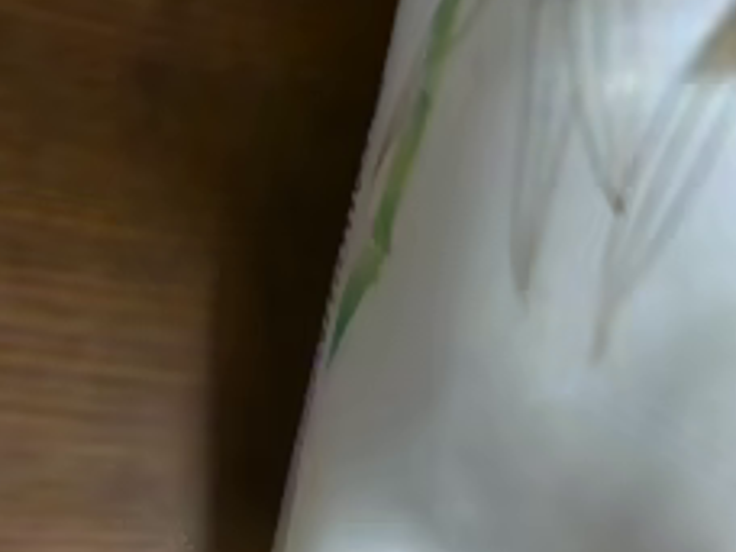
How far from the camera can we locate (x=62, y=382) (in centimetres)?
11.5

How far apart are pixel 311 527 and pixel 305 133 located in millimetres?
44

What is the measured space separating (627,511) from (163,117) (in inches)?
2.49

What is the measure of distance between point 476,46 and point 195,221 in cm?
3.8

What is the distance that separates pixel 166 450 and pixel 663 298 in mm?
59

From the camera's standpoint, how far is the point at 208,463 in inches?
4.82

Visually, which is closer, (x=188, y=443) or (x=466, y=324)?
(x=466, y=324)

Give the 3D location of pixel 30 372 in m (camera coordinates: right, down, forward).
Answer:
(-0.037, 0.011, 0.113)

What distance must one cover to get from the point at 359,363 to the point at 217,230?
0.026 m

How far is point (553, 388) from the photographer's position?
0.099 meters

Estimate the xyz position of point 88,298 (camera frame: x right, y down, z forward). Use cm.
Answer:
(-3.1, 0.3, 11.4)

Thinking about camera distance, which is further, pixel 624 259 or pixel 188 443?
pixel 188 443

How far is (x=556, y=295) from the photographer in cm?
9.8

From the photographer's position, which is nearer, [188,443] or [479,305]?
[479,305]

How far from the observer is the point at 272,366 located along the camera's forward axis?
0.124 m

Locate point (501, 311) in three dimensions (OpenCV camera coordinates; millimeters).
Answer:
(12, 3, 99)

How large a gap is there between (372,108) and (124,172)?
0.030 meters

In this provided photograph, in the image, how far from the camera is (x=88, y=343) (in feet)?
0.378

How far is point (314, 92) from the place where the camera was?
0.394 ft

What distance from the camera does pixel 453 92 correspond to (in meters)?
0.098

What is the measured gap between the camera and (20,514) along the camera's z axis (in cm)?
11.5
